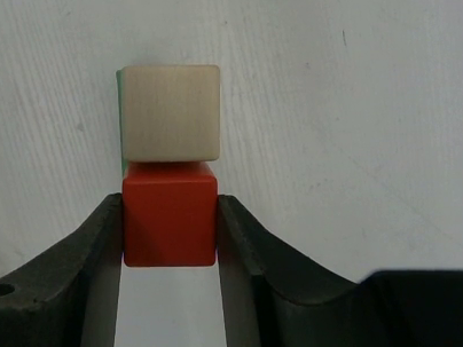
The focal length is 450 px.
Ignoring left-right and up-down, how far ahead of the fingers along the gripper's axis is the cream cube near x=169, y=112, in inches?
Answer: The cream cube near x=169, y=112: 0.5 in.
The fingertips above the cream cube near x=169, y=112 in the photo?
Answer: No.
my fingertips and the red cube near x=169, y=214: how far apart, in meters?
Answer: About 0.018 m straight-line.
